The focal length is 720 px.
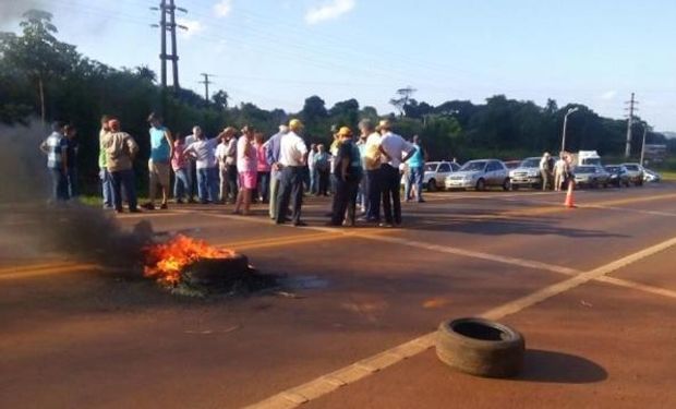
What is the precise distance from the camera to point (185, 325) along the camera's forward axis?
230 inches

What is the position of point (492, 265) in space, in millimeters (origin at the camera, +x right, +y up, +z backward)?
(2011, -796, -9391)

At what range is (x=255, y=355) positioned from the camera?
205 inches

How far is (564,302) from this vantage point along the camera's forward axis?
7.42m

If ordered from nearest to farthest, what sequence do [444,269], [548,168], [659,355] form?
[659,355]
[444,269]
[548,168]

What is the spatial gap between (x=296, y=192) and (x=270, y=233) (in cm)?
142

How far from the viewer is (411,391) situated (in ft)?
15.5

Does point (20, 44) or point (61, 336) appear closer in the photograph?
point (61, 336)

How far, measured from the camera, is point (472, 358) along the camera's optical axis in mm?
5066

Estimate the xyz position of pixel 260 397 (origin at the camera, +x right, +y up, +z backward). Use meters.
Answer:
(-0.48, -1.19, -4.43)

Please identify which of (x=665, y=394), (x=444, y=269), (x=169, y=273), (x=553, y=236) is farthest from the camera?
(x=553, y=236)

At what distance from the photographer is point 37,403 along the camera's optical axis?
13.7 ft

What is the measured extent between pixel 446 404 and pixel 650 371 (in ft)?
6.06

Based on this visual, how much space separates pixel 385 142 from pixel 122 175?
497cm

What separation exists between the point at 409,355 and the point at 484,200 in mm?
16758

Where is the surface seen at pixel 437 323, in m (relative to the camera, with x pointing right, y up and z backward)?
(0.89, -1.05, -6.39)

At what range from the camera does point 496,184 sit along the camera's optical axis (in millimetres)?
34094

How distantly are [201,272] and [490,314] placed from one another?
2756 millimetres

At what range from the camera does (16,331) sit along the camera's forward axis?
549 cm

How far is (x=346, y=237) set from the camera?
11.2 m

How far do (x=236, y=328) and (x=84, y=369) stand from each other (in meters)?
1.37

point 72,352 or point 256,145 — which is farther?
point 256,145

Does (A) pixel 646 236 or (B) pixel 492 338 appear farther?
(A) pixel 646 236
